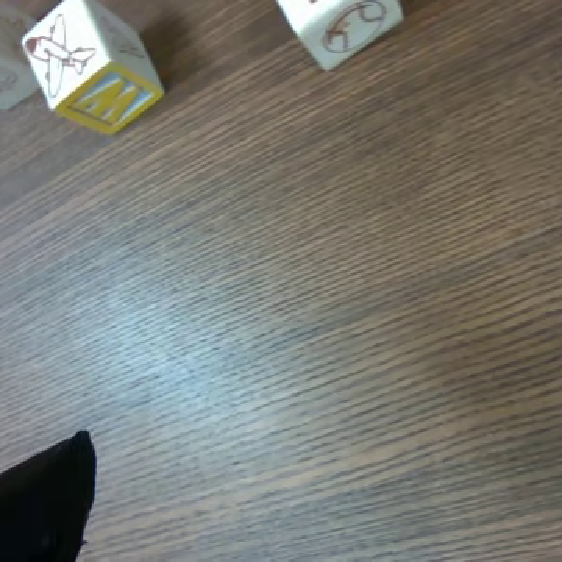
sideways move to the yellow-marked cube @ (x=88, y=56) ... 86 millimeters to the left.
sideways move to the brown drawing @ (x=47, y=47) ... 102 millimeters to the left.
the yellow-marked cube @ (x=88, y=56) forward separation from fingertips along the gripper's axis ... 114 millimeters.
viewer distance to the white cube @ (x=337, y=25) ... 154 millimeters.
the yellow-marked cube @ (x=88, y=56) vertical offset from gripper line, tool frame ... 69 millimeters up.
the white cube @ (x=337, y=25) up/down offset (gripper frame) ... 78 millimeters up.
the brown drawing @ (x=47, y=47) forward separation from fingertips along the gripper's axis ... 119 millimeters.
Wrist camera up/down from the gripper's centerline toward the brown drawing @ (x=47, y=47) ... Up.
